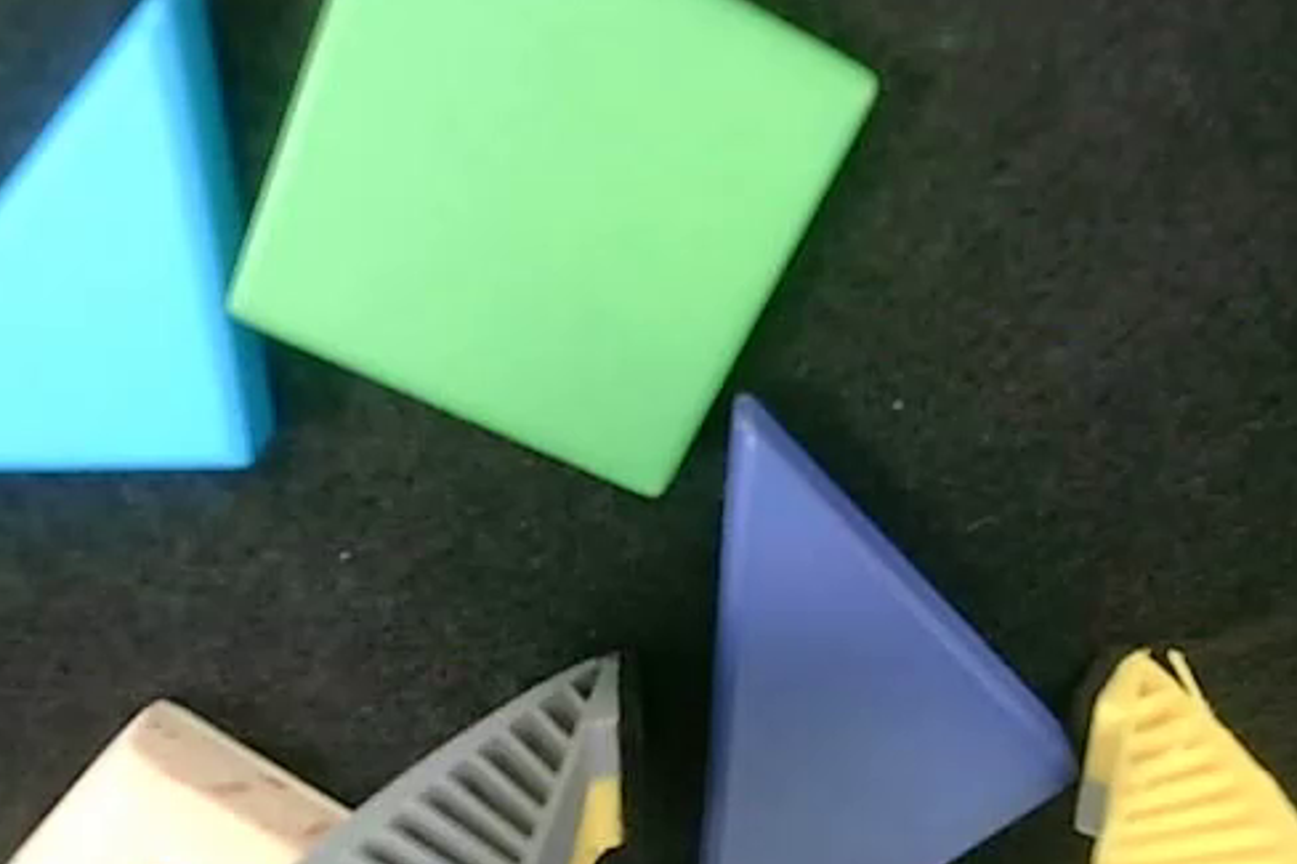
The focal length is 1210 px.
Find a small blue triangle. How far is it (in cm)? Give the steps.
Location: (878, 743)
Edges: (717, 704), (1062, 728)
Apparent size = √((1062 − 717)² + (728 − 704)²) = 346 px
True size ≈ 3.6 cm
Distance from the camera = focal length × true size / apparent size = 1210 × 3.6 / 346 = 12.6 cm
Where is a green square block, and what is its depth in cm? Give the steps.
Location: (554, 163)
Edges: (306, 68), (779, 273)
Apparent size = √((779 − 306)² + (273 − 68)²) = 516 px
True size ≈ 4.1 cm
Distance from the camera = focal length × true size / apparent size = 1210 × 4.1 / 516 = 9.6 cm
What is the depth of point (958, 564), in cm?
12.3
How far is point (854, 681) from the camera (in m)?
0.121
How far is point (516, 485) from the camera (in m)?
0.118
